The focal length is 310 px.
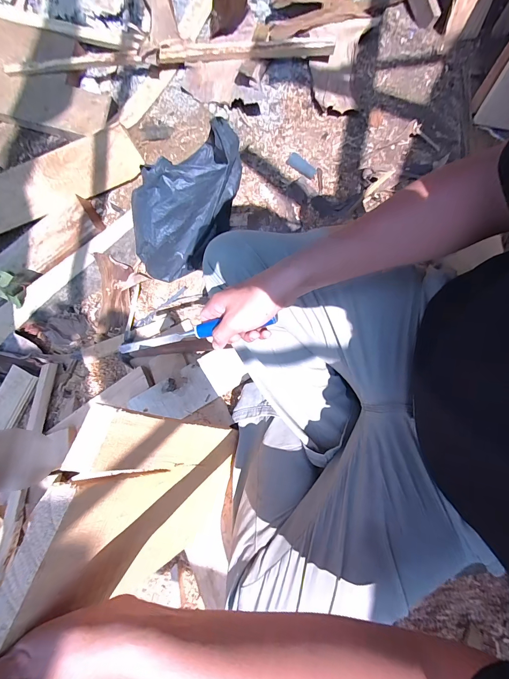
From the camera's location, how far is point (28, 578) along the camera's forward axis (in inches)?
8.32

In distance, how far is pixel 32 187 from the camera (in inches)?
31.15

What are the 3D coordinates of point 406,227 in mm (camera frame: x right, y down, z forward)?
(161, -118, 323)

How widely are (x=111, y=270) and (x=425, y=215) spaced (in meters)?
0.716

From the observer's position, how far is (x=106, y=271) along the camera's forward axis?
0.781m

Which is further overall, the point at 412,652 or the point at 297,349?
the point at 297,349

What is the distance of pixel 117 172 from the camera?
0.784 meters

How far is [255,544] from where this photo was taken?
44.1 centimetres

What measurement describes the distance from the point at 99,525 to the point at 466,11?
1.175 meters

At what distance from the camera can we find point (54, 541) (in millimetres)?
220

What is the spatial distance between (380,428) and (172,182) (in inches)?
23.39

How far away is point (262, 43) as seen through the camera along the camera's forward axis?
2.407 feet

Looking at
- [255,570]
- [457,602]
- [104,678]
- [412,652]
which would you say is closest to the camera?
[104,678]

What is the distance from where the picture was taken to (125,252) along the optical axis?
77.7 cm

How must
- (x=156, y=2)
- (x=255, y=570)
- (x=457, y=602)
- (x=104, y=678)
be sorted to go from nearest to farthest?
(x=104, y=678) < (x=255, y=570) < (x=457, y=602) < (x=156, y=2)

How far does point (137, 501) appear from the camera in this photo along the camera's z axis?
12.49 inches

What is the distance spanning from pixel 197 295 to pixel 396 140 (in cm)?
61.0

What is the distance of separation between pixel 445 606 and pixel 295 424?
434mm

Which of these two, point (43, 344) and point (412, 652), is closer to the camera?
point (412, 652)

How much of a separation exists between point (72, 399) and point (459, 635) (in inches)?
35.97

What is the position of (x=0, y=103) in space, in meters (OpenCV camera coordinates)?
(-0.681, -0.632, 0.821)

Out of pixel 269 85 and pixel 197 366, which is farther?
pixel 269 85

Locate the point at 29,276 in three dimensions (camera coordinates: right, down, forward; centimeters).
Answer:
(-59.9, -16.7, 81.2)
